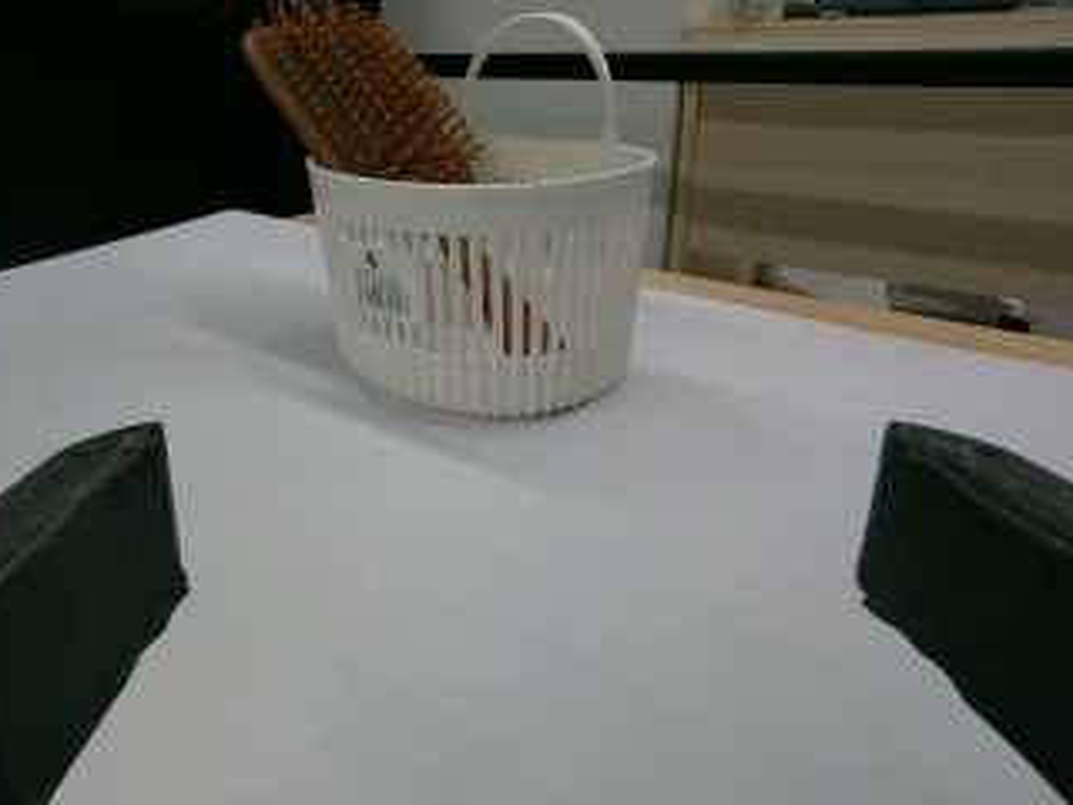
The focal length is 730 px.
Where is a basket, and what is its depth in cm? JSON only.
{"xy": [484, 273], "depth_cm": 28.4}
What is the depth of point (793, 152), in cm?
131.2
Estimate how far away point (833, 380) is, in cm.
34.1
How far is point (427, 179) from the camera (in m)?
0.33
